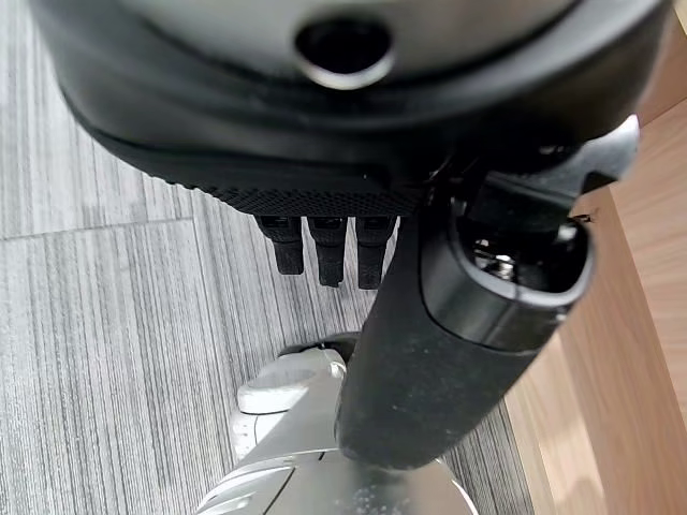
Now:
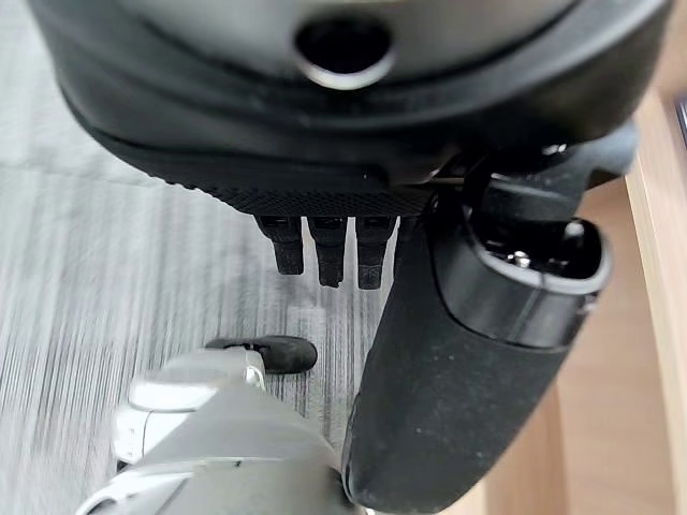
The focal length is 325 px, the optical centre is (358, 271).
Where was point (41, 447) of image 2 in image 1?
[167, 479]
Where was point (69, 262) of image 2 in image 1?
[130, 308]
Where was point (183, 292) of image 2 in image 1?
[241, 306]
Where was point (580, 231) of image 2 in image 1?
on the gripper
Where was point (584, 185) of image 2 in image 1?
on the gripper
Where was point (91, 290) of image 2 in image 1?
[160, 328]
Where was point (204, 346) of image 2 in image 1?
[277, 351]
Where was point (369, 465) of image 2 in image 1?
on the gripper
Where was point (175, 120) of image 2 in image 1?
on the gripper
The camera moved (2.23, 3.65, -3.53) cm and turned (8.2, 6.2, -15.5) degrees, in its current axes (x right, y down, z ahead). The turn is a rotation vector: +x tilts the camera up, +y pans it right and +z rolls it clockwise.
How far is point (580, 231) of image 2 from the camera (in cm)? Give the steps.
Match in image 1: it moves with the camera, so can't triangulate
Estimated depth ≈ 5.5 cm
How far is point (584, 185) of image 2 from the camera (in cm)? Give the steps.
Match in image 1: it moves with the camera, so can't triangulate
Estimated depth ≈ 5.2 cm
